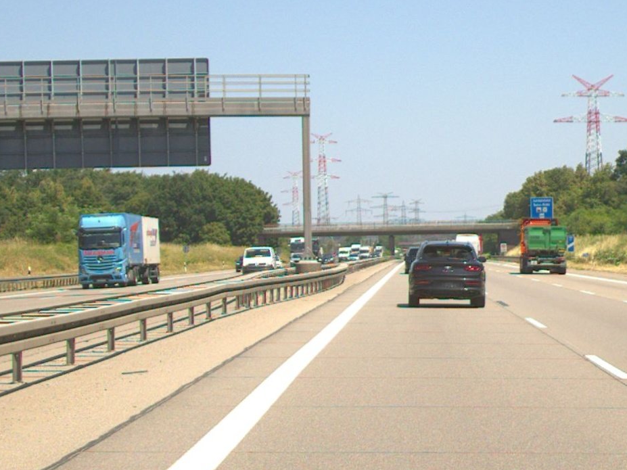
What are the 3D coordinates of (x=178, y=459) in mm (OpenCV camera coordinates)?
(-970, 1610, 16761)

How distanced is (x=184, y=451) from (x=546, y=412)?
489 cm

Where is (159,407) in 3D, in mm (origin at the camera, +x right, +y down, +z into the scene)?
(-1441, 1613, 21888)

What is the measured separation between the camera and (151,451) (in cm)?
1739

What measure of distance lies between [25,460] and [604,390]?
9.74 metres

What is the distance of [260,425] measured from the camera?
1987 cm

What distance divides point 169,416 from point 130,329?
13145mm

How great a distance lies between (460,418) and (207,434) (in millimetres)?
2732

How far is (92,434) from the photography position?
18841 millimetres

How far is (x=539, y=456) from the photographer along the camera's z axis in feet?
55.8

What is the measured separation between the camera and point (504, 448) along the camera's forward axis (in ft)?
58.1

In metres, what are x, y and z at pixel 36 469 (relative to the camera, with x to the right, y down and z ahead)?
(-1.88, 1.59, 15.86)

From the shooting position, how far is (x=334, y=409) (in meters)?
21.9

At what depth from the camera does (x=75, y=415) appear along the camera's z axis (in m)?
20.7

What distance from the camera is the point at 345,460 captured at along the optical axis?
1668cm

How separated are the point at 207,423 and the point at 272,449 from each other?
2514 mm

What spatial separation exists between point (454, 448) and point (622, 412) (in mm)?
4210

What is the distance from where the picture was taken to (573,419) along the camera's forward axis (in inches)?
811
